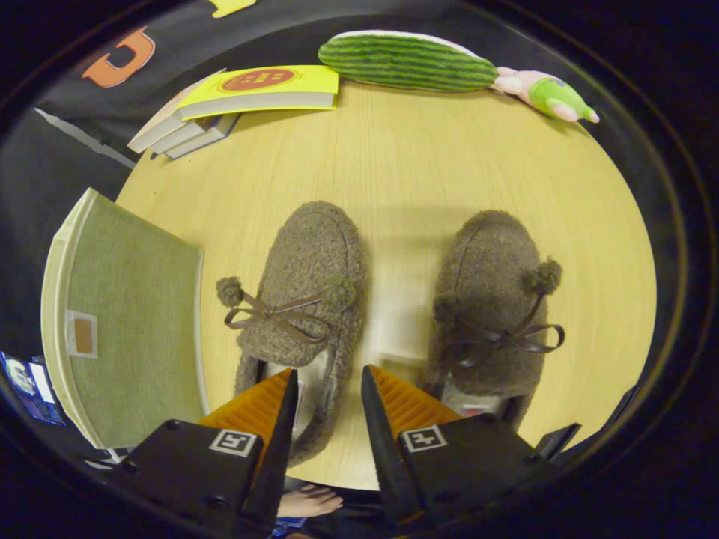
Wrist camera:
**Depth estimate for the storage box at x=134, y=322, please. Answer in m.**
About 0.142 meters.

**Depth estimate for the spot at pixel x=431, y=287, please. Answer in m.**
About 0.199 meters.

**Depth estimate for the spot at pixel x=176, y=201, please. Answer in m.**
About 0.312 meters.

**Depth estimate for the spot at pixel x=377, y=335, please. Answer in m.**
About 0.195 meters.

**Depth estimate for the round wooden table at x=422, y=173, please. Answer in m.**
About 0.237 meters.

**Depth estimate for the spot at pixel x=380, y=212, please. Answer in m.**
About 0.230 meters.

